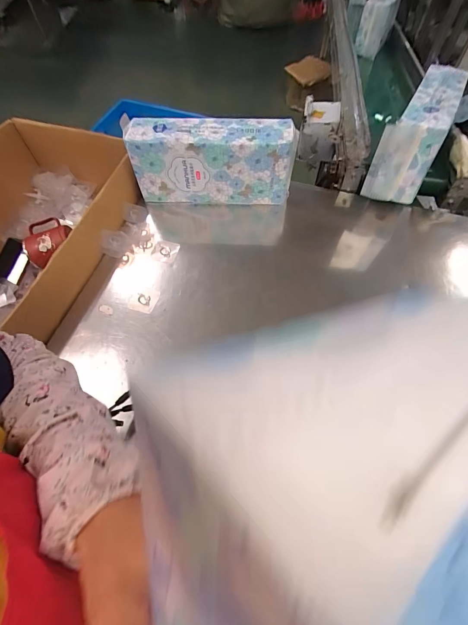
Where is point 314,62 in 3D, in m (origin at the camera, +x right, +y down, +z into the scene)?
(0.443, -1.365, 1.759)

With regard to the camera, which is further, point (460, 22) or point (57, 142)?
point (460, 22)

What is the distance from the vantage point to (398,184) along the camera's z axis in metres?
0.66

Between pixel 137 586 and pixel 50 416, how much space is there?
152mm

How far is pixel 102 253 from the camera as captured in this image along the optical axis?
0.69 meters

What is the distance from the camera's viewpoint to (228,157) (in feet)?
2.18

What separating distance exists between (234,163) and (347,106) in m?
0.48

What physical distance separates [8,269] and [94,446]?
763 mm

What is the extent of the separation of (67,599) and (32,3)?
244.0cm

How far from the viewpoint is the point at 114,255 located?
69.1cm

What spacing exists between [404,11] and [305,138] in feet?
5.03

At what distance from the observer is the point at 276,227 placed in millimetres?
827

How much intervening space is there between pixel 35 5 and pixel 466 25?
234.5 centimetres

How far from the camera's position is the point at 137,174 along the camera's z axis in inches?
27.15

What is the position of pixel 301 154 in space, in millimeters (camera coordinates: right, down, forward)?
(223, -526, 1067)

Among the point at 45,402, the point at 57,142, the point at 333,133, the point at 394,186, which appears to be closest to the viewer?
the point at 45,402

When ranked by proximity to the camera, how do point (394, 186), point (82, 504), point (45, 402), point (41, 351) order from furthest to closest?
point (394, 186) > point (41, 351) > point (45, 402) > point (82, 504)

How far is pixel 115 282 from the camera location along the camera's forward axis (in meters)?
0.69

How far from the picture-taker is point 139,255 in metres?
0.72

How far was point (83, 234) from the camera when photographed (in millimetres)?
659

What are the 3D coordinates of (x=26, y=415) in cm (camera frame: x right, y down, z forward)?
(-16.7, 8.3, 25.9)

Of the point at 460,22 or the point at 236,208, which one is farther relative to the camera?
the point at 460,22

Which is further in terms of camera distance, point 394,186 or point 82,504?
point 394,186
